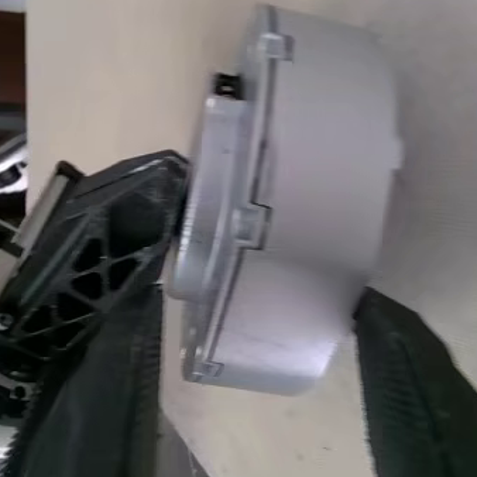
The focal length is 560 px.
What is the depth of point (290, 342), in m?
0.090
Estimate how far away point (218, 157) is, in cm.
8.9
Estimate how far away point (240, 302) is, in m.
0.088
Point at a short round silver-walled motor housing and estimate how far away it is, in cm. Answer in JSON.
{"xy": [292, 194], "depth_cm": 8.3}
